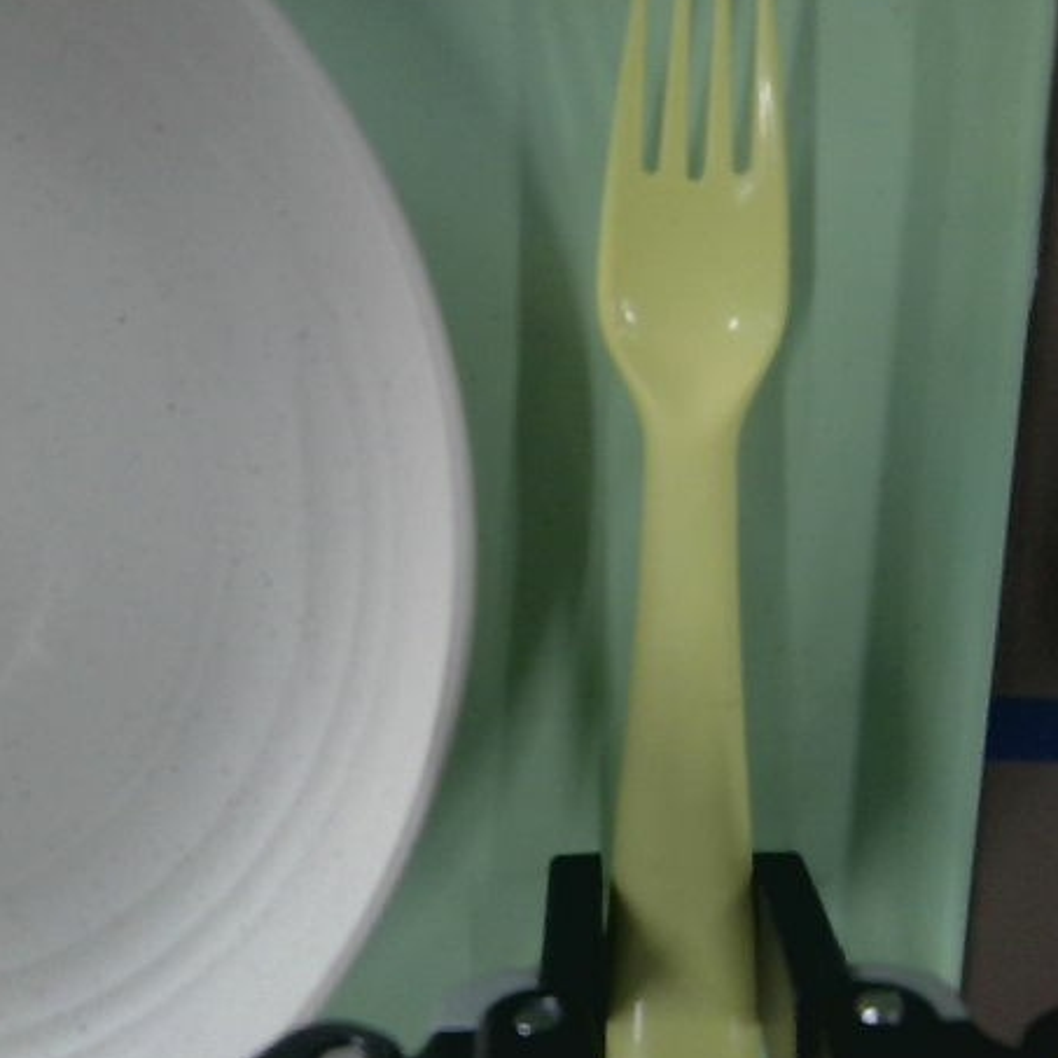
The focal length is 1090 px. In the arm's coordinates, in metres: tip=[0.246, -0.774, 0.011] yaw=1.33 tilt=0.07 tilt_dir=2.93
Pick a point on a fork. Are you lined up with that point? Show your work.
Fork: at (692, 286)
Where the gripper would land: (676, 924)
Error right in the picture ~ 0.004 m
Error up in the picture ~ 0.093 m
Picture right, in the arm's axes = (cos(yaw), sin(yaw)) = (cos(1.33), sin(1.33)) = (0.238, 0.971)
Picture up, in the arm's axes = (-sin(yaw), cos(yaw)) = (-0.971, 0.238)
Move = error right * picture right + error up * picture up = 0.004 * (0.238, 0.971) + 0.093 * (-0.971, 0.238) = (-0.089, 0.026) m
Goal = tip + move = (0.246, -0.774) + (-0.089, 0.026) = (0.157, -0.748) m
Distance to move = sqrt((-0.089)**2 + 0.026**2) = 0.093 m
Lined up (within 0.02 m)? 0.093 >= 0.02, so no
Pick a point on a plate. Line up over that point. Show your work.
Plate: at (157, 496)
Where the gripper would land: (676, 924)
Error right in the picture ~ -0.074 m
Error up in the picture ~ 0.065 m
Picture right, in the arm's axes = (cos(yaw), sin(yaw)) = (cos(1.33), sin(1.33)) = (0.238, 0.971)
Picture up, in the arm's axes = (-sin(yaw), cos(yaw)) = (-0.971, 0.238)
Move = error right * picture right + error up * picture up = -0.074 * (0.238, 0.971) + 0.065 * (-0.971, 0.238) = (-0.081, -0.056) m
Goal = tip + move = (0.246, -0.774) + (-0.081, -0.056) = (0.165, -0.830) m
Distance to move = sqrt((-0.081)**2 + (-0.056)**2) = 0.098 m
Lined up before moving (within 0.02 m)? 0.098 >= 0.02, so no
